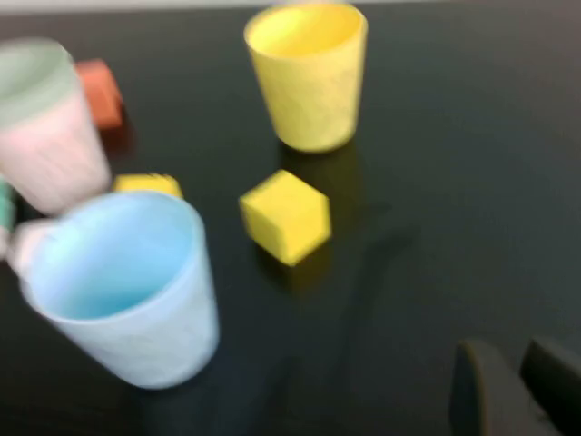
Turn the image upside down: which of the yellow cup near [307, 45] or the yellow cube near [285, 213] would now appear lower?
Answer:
the yellow cup
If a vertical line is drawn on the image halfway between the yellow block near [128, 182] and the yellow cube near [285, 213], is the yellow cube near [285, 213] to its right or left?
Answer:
right
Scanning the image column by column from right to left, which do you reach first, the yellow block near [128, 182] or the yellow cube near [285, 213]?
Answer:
the yellow cube
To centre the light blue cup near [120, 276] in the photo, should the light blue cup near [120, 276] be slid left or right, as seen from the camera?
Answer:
right
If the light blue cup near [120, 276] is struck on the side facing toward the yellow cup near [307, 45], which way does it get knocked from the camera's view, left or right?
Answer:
left
